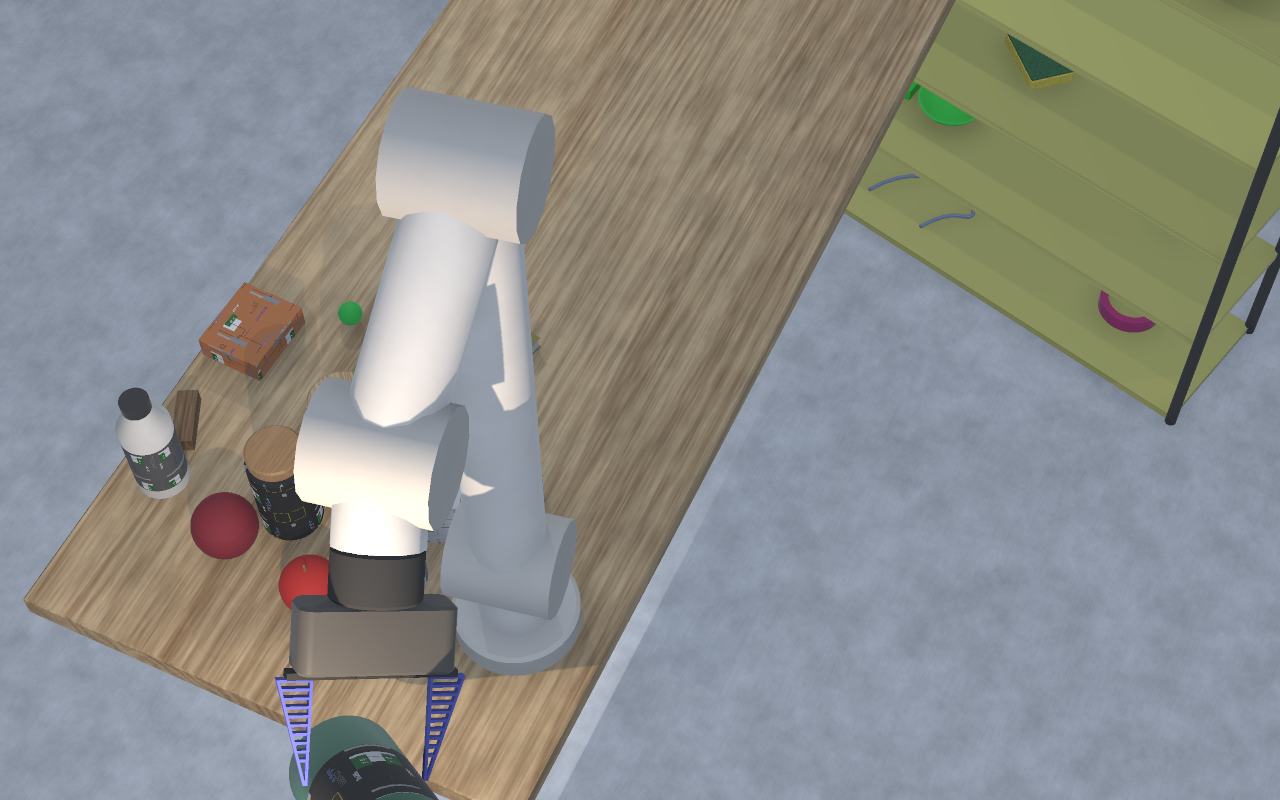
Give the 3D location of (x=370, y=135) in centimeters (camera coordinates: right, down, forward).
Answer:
(-31.0, -30.4, 233.5)

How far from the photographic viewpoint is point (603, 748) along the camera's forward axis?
2.799 m

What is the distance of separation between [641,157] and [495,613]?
63.9 centimetres

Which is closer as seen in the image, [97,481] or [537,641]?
[537,641]

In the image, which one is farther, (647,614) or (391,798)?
(647,614)

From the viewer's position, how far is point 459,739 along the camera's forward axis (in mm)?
1918

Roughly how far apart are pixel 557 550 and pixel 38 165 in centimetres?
189.2

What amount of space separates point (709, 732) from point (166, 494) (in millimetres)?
1010

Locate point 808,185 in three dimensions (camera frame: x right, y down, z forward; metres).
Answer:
(0.189, -0.241, 2.285)

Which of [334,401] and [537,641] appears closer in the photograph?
[334,401]

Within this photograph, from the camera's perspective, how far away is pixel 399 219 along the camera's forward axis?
1451 mm

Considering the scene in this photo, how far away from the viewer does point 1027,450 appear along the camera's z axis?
305.6 centimetres

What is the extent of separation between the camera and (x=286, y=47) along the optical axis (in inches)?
139.14

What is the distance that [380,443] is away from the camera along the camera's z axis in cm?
146.0

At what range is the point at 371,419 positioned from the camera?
146.5 centimetres

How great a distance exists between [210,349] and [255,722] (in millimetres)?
849

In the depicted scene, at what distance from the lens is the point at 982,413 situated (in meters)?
3.094
